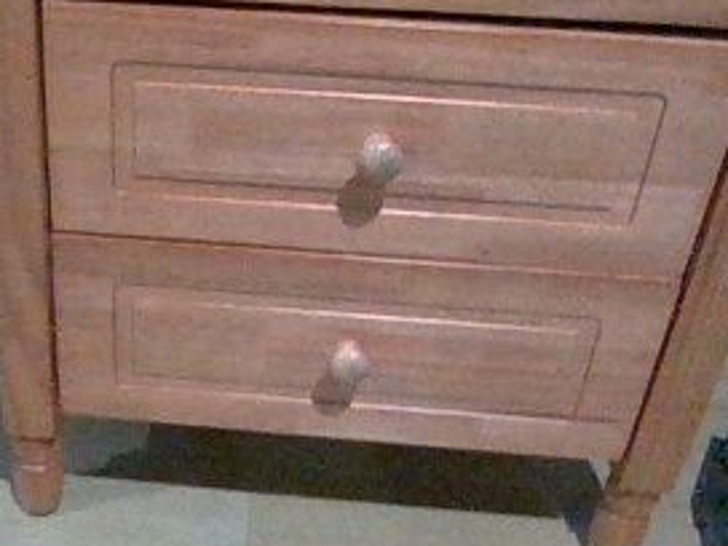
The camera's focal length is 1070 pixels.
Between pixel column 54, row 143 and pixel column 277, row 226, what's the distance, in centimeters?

13.1 cm

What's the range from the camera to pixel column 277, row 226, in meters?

0.596 m

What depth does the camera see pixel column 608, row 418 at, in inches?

26.7 in

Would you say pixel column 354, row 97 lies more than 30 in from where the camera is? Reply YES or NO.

NO

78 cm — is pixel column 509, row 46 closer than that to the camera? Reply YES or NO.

YES

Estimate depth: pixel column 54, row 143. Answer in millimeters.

563 mm

